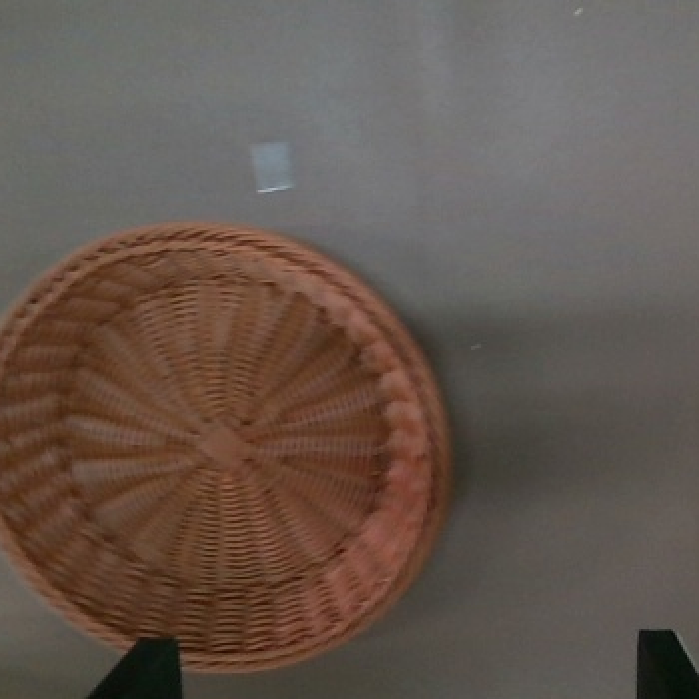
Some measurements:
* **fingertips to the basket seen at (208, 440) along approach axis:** 357 millimetres
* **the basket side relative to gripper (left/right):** left
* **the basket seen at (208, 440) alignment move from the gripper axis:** left: 157 millimetres and down: 61 millimetres
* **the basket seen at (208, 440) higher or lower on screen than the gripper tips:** higher
